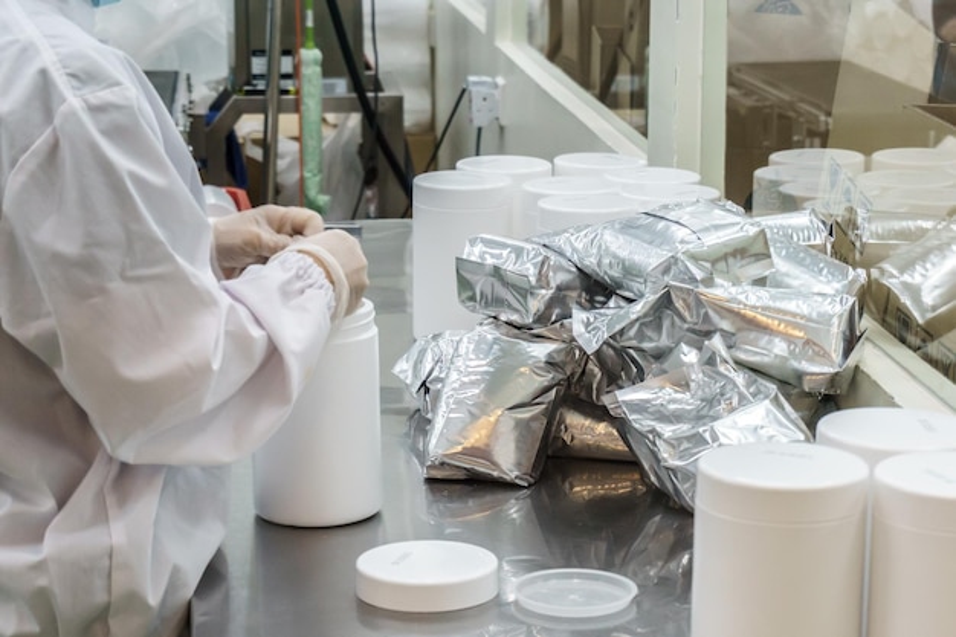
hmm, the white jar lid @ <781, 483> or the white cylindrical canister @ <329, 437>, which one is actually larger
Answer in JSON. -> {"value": "white cylindrical canister"}
